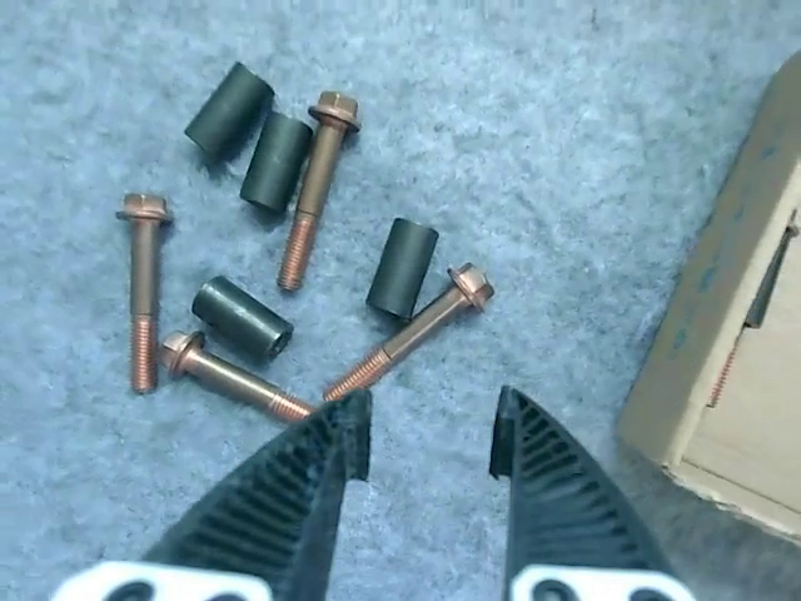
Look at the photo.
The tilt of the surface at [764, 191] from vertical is 0°.
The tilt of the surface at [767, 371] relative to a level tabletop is 1°.
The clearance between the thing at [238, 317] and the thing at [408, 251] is 3.0 cm.
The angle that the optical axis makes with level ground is 84°.
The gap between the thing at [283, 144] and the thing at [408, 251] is 3.9 cm.
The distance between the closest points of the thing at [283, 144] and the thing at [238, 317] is 2.9 cm.
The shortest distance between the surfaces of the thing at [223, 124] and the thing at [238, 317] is 4.3 cm.
